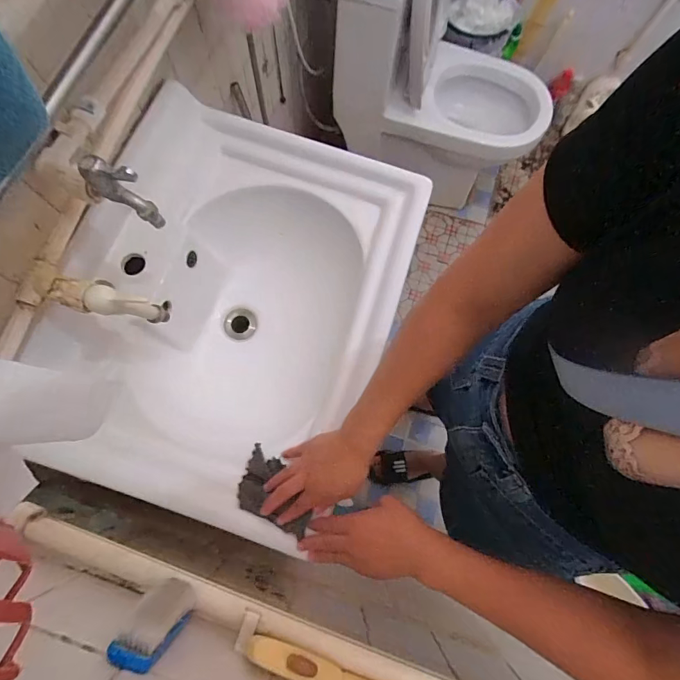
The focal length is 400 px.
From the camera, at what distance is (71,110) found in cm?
48.5

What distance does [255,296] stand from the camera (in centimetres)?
73.9

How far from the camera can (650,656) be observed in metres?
0.27

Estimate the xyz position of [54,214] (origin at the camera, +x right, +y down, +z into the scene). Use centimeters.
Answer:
(-37.2, -16.3, 51.6)

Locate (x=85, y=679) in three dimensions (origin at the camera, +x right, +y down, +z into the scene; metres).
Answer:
(-0.180, 0.240, 0.279)

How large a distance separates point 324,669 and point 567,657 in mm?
202

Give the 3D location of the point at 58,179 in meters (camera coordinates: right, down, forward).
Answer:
(-0.328, -0.187, 0.460)

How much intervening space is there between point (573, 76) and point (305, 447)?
1.88 meters

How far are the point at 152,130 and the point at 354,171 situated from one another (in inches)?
12.90

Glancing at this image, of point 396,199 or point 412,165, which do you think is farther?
point 412,165

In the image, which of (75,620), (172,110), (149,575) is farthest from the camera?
(172,110)

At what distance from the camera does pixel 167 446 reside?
0.55 metres

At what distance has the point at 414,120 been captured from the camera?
47.36 inches

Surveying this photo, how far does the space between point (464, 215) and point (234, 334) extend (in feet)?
4.06

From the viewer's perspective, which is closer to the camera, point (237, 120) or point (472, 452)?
point (472, 452)

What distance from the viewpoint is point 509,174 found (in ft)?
5.46

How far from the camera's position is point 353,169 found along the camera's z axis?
653mm

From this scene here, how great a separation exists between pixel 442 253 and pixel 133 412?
1294 mm

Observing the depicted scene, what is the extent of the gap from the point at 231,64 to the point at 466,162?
81.0 cm

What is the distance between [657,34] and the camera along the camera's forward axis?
1.36m

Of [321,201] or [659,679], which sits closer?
[659,679]

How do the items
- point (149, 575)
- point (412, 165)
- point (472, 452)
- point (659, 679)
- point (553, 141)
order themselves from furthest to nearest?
point (553, 141) → point (412, 165) → point (472, 452) → point (149, 575) → point (659, 679)

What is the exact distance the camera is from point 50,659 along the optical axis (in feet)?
0.94
